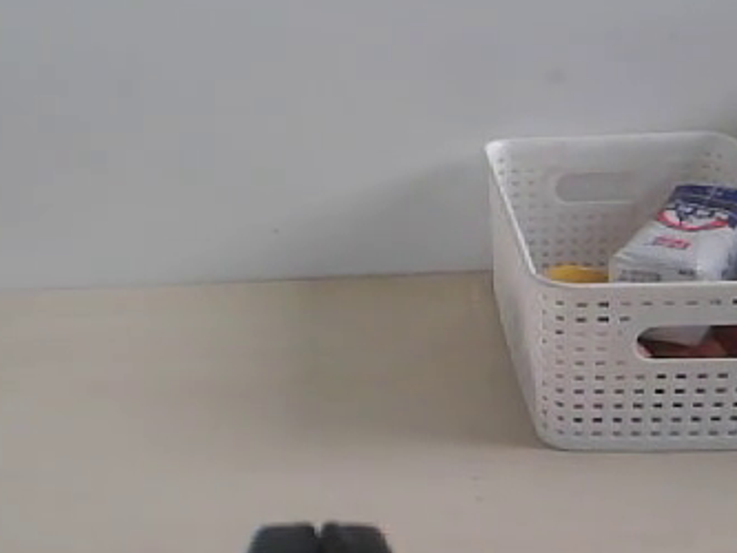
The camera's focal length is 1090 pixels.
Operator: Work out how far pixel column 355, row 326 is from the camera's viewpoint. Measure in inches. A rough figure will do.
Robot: The depth of pixel column 355, row 326 is 25 inches.
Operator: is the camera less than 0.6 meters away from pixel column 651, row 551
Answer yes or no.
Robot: Yes.
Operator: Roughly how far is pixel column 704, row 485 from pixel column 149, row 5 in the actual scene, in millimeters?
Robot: The actual distance between pixel column 704, row 485 and pixel column 149, row 5 is close to 387 millimeters.
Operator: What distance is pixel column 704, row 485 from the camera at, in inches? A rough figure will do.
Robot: Pixel column 704, row 485 sits 19 inches from the camera.
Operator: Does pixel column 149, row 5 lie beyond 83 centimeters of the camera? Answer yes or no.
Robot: No.
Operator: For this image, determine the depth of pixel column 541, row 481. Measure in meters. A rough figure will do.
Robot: The distance from the camera to pixel column 541, row 481 is 0.49 meters.
